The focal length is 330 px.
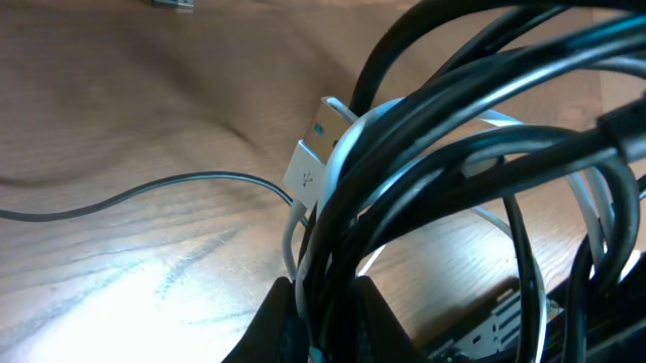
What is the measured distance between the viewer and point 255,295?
288mm

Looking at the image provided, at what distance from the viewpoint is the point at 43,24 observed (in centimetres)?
21.3

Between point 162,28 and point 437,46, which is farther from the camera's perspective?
point 437,46

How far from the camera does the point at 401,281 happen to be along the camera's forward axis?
373mm

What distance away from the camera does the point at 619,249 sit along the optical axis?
0.313 ft

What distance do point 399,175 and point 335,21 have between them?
0.966 feet

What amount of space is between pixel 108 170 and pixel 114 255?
61 millimetres

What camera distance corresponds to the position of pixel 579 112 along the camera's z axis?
1.925 ft

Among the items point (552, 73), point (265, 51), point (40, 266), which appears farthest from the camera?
point (265, 51)

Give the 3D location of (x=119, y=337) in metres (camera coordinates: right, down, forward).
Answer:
(-0.150, 0.113, 0.236)

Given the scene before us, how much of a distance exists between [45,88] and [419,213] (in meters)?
0.26

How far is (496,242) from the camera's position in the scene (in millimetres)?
463

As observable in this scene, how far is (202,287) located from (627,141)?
0.899 ft

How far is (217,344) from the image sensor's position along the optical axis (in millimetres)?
271

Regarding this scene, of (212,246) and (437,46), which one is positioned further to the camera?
(437,46)

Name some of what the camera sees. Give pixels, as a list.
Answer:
- white USB plug (307,165)

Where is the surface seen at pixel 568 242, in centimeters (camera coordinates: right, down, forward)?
(42.7, 10.7, 57.0)

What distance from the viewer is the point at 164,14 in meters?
0.25
